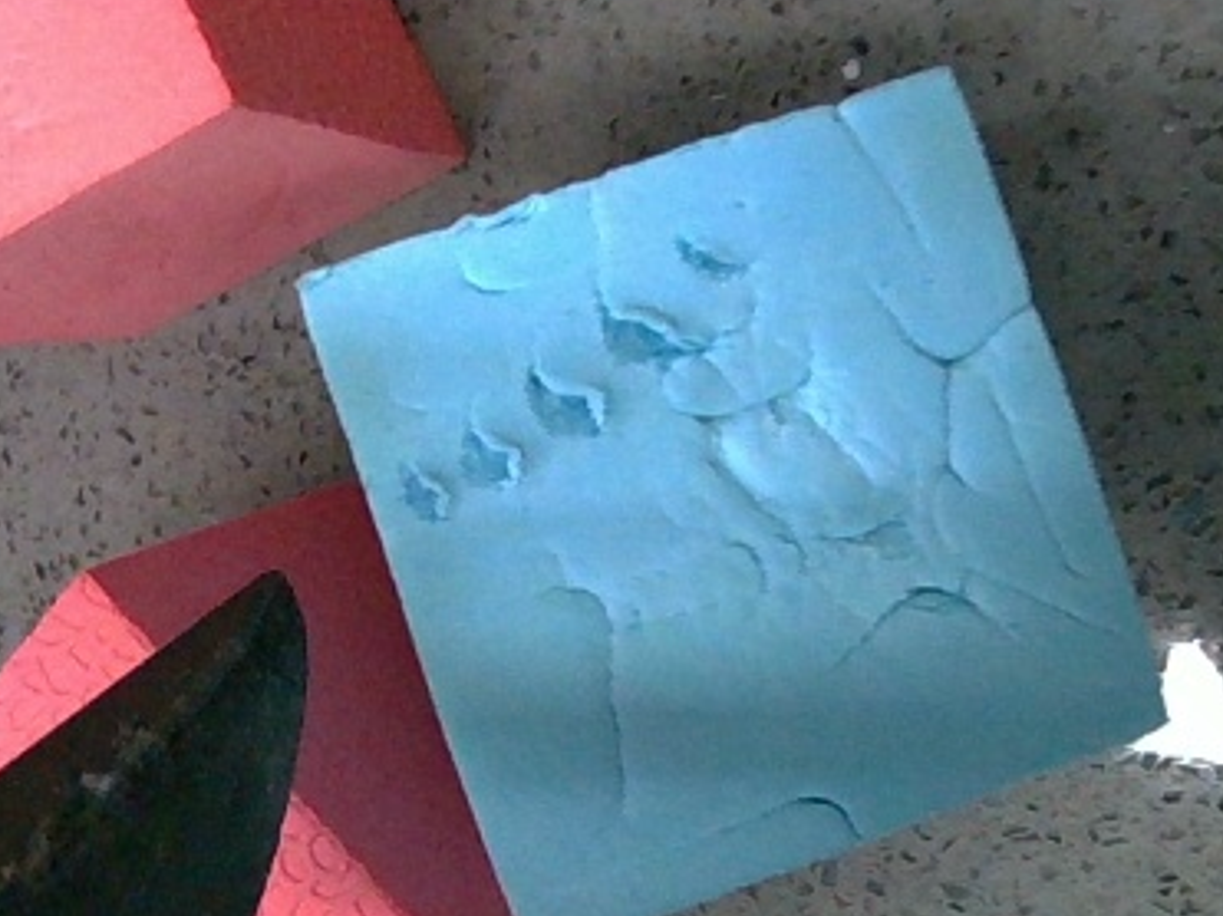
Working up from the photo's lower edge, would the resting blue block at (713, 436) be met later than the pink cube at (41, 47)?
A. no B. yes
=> A.
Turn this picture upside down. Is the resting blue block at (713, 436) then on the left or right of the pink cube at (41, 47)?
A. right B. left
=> B.
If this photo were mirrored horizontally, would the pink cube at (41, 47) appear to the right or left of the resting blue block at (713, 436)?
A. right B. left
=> A.
